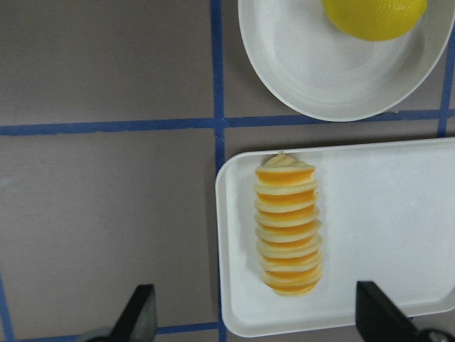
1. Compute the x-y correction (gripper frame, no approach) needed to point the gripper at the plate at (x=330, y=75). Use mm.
right by 86, up by 136
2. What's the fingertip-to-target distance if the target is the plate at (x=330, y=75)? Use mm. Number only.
236
